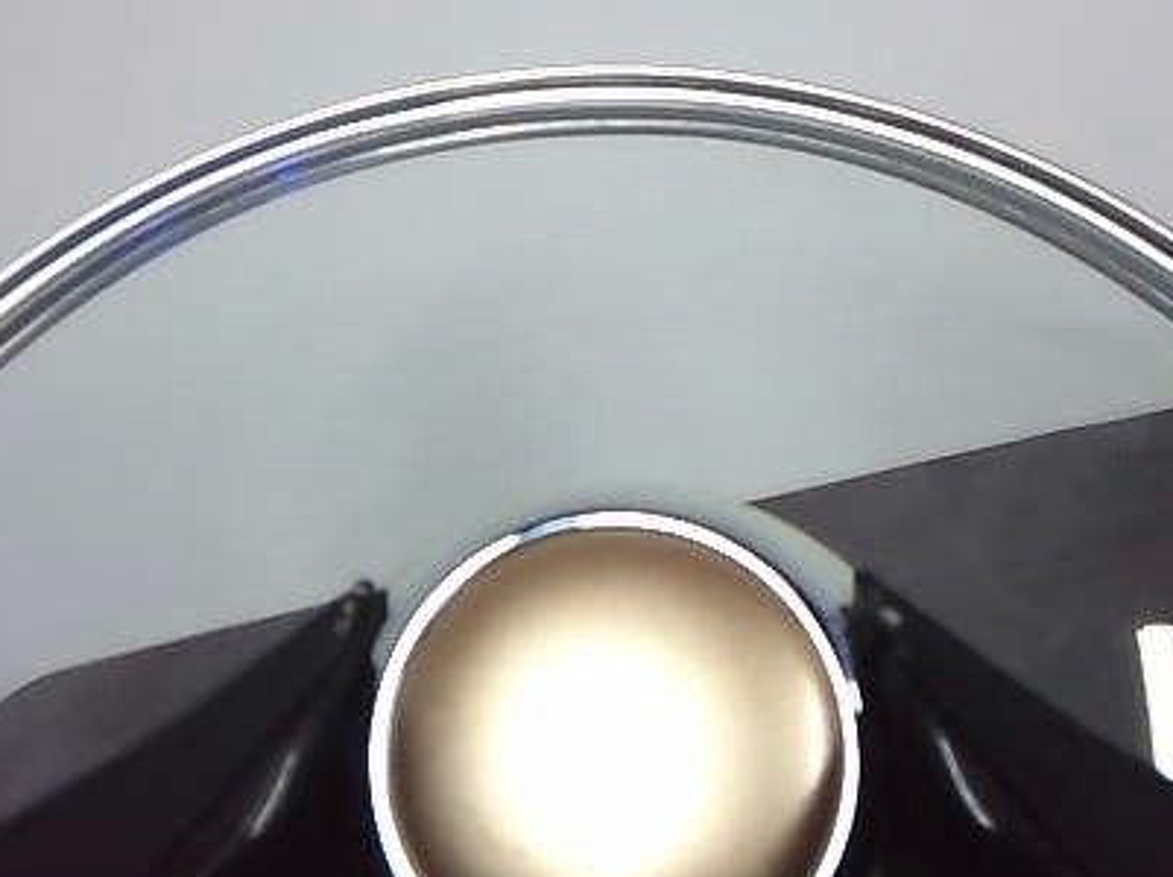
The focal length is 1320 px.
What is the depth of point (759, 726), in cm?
10.3
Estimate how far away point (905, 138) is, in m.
0.196
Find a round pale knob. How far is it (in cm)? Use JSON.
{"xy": [615, 767], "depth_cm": 10.2}
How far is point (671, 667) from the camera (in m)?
0.105
